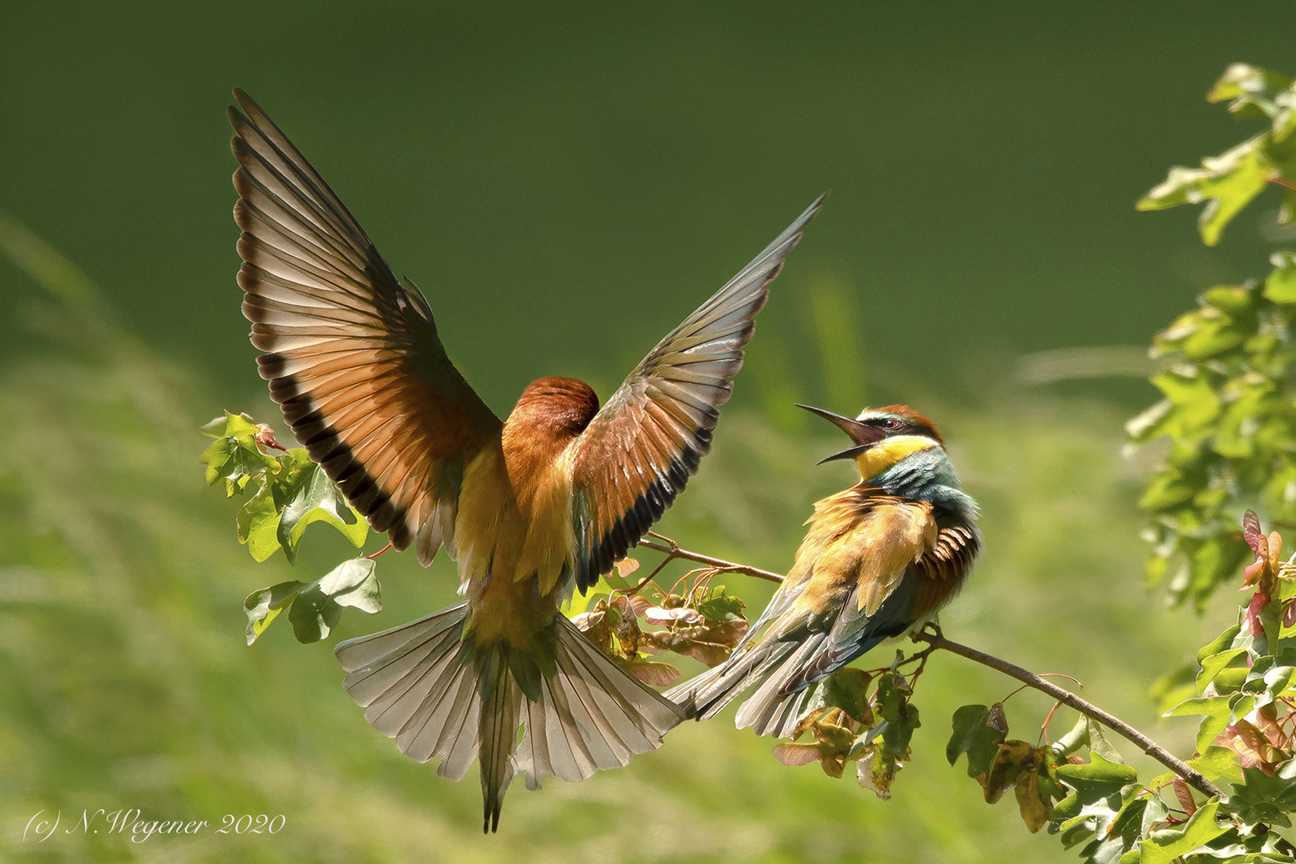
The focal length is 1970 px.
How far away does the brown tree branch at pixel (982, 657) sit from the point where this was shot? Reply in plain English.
From the viewpoint of this photo, the brown tree branch at pixel (982, 657) is 892 millimeters away.
